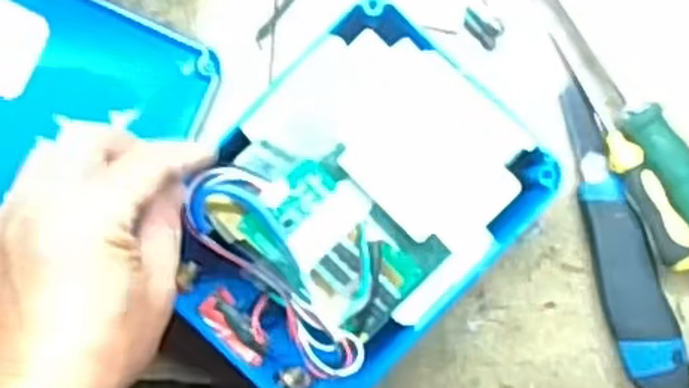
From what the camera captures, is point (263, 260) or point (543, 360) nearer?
point (263, 260)

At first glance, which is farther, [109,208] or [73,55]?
[73,55]

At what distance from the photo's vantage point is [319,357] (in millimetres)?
486

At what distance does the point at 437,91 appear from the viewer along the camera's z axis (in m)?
0.493

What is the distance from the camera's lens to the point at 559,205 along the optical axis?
0.555m

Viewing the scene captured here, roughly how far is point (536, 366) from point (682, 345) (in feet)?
0.285

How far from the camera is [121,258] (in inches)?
16.03

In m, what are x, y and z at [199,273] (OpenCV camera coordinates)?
(-0.083, 0.046, 0.528)

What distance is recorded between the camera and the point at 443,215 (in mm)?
504

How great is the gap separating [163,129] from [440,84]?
169 millimetres

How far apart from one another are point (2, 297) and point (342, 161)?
0.595 ft

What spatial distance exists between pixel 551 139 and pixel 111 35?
263mm

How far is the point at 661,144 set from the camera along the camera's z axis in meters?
0.530

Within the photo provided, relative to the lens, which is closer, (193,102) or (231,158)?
(231,158)

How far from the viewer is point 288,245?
48.7 centimetres

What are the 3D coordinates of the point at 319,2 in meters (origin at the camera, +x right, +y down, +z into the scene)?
(-0.015, -0.114, 0.553)

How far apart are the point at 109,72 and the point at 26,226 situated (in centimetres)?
14.2

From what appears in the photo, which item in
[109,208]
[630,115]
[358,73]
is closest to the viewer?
[109,208]

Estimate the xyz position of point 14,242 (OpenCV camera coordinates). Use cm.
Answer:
(-14.8, 2.2, 41.5)

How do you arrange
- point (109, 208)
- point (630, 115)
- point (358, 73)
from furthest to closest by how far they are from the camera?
point (630, 115) > point (358, 73) > point (109, 208)

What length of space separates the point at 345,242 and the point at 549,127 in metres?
0.154

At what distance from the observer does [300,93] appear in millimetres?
489

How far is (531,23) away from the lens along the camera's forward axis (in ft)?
1.810
